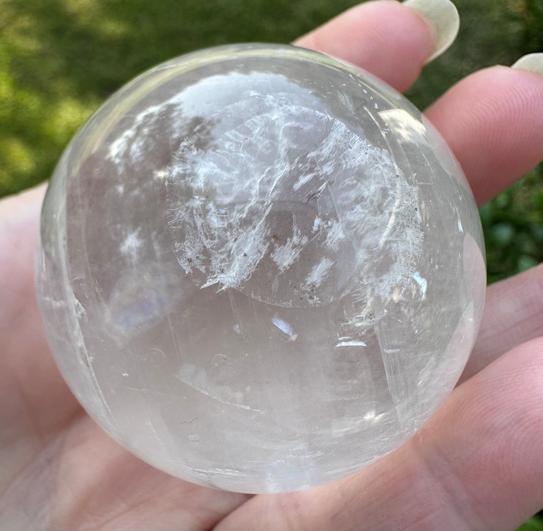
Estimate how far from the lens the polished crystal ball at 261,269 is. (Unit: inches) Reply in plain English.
The scene depth at the polished crystal ball at 261,269 is 3.9 in.

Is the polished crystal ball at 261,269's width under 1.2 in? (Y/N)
N

